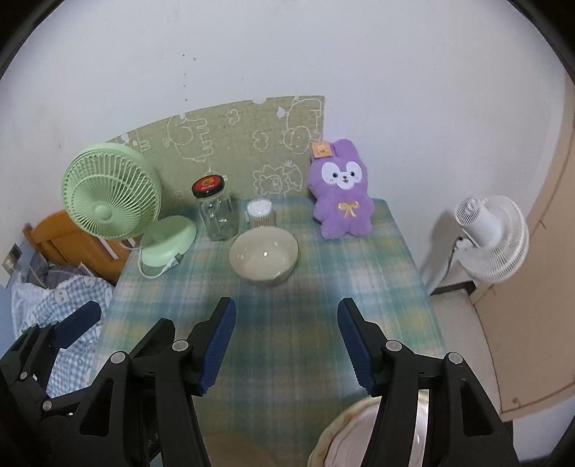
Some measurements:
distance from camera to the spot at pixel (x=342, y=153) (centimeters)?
about 44.5 centimeters
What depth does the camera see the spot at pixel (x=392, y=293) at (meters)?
about 0.377 meters
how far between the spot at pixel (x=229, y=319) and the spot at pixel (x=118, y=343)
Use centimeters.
about 42.3 centimeters
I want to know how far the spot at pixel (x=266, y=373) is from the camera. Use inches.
about 11.9 inches
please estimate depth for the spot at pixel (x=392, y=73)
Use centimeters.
about 32.9 centimeters
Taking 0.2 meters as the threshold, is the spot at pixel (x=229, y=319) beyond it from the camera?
no
